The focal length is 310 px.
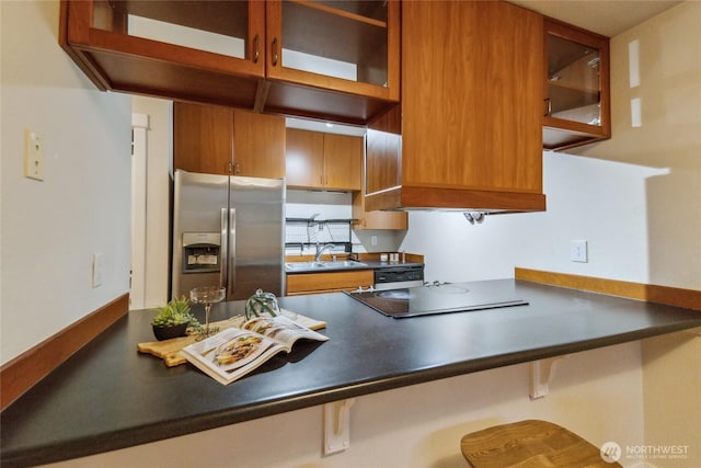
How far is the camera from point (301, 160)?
3.41 m

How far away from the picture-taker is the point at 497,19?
52.7 inches

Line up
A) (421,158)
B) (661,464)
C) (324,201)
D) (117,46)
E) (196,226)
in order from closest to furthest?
(117,46) < (421,158) < (661,464) < (196,226) < (324,201)

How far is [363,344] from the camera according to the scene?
98cm

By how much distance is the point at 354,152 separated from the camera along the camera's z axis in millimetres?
3650

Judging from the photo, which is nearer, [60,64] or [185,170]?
[60,64]

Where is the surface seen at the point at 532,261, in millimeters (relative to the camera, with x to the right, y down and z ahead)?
(1225, 184, 2072)

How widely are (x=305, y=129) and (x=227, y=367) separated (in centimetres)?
306

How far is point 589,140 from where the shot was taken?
1710 mm

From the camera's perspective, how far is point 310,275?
9.98ft

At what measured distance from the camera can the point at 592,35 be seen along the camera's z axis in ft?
5.27

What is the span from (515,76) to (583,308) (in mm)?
1095

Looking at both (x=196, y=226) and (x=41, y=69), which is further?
(x=196, y=226)

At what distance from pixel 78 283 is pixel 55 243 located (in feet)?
0.57

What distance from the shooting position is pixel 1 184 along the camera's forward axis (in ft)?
1.97

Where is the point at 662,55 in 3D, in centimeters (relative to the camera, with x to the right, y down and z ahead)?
(148, -85, 146)

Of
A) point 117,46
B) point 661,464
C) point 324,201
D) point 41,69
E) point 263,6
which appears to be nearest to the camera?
point 41,69

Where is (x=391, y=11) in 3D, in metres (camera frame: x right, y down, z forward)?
(0.16, -0.86, 1.19)

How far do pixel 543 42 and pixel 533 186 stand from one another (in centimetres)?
69

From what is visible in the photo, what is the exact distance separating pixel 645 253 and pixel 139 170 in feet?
10.3

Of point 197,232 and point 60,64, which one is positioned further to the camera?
point 197,232

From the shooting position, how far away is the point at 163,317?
0.99m

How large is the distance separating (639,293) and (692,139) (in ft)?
2.42
